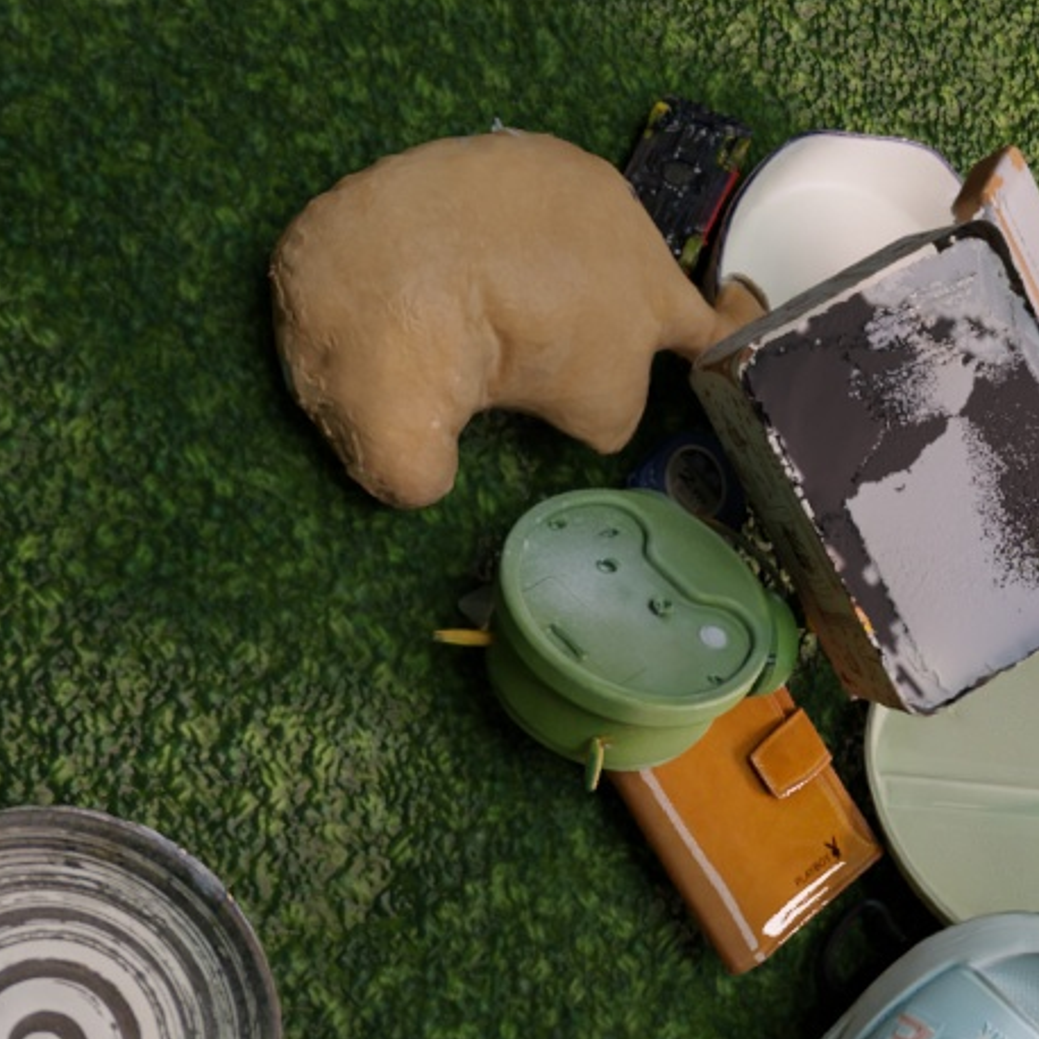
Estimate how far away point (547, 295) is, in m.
0.82
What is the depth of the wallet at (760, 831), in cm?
92.6
